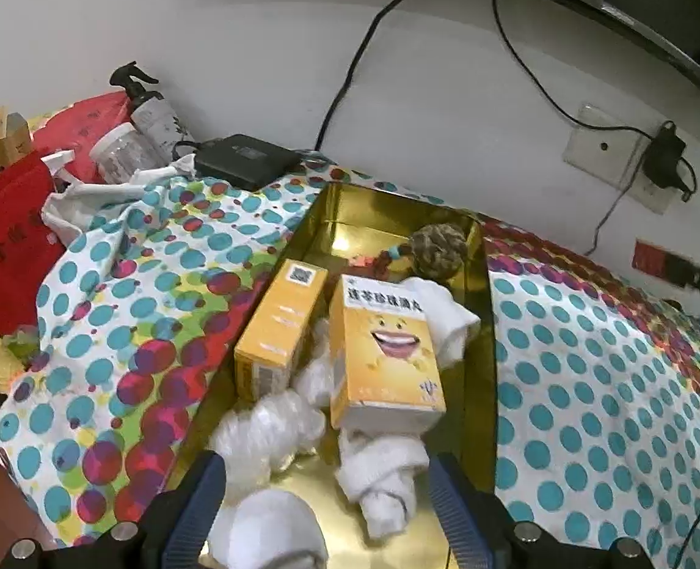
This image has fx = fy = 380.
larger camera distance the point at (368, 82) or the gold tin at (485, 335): The point at (368, 82)
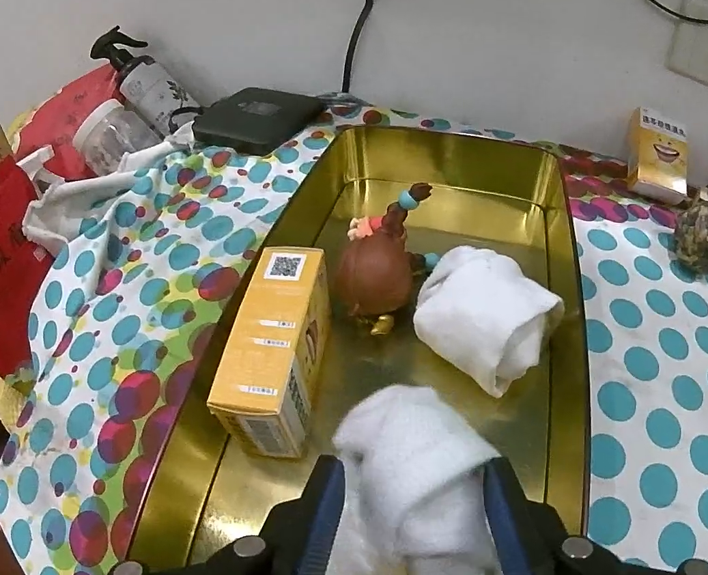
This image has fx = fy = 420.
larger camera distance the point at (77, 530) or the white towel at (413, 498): The point at (77, 530)
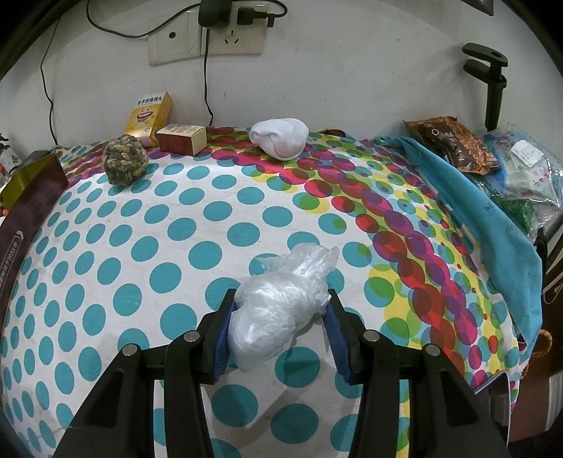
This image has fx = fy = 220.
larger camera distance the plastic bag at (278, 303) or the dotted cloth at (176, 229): The dotted cloth
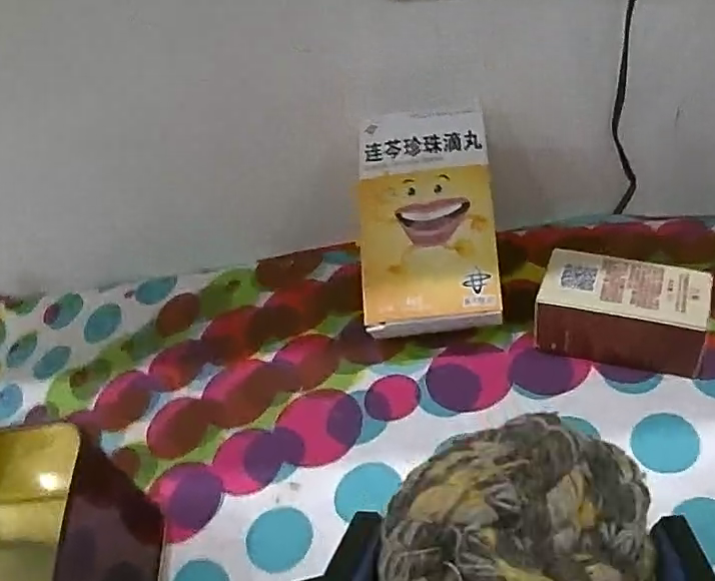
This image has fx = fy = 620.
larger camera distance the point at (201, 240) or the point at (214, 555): The point at (201, 240)
